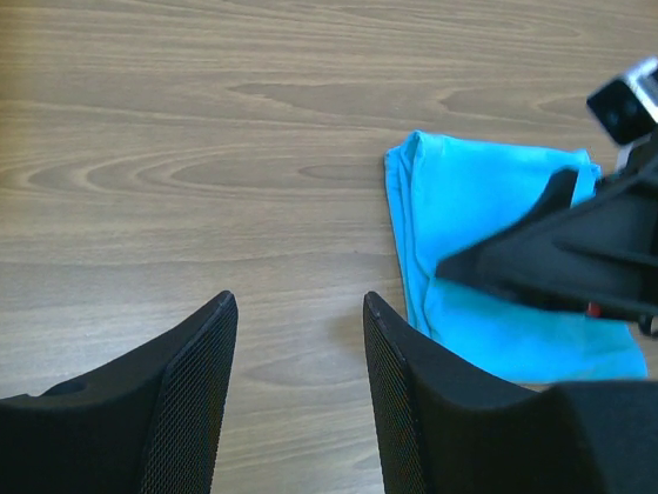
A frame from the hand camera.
- What's the camera depth reading for the surface at 31,332 (meters)? Tell me briefly.
- It's 0.277 m away.
- Need the farther of the surface at 76,298 and the surface at 52,29 from the camera. Tell me briefly.
- The surface at 52,29, by depth.
- farther from camera: the surface at 564,362 or the surface at 519,409? Tell me briefly.
- The surface at 564,362 is further away.
- How far does the camera sit from the surface at 103,121 (meters)? Tell me briefly.
- Somewhere near 0.329 m.
